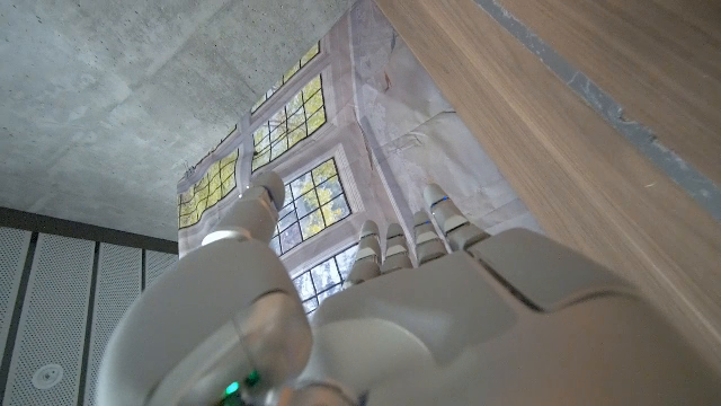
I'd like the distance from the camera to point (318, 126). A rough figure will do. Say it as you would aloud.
seventy centimetres

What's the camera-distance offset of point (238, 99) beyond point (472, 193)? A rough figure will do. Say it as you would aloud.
fifty-one centimetres

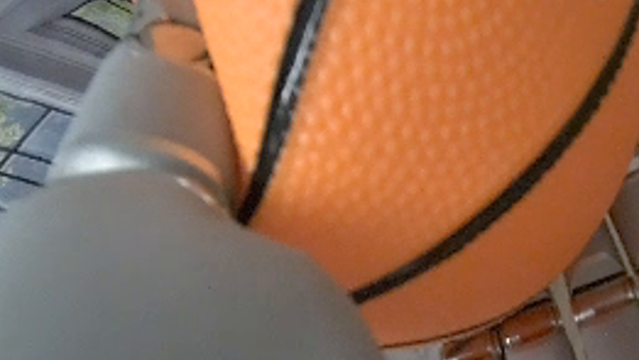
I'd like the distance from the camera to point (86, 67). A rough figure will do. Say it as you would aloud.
sixty-seven centimetres

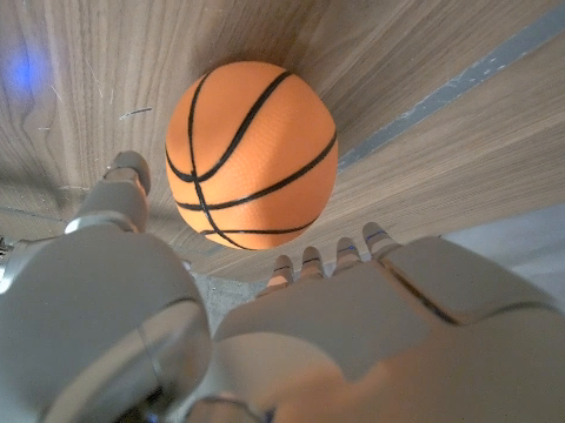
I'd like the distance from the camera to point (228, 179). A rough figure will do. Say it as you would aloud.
thirteen centimetres

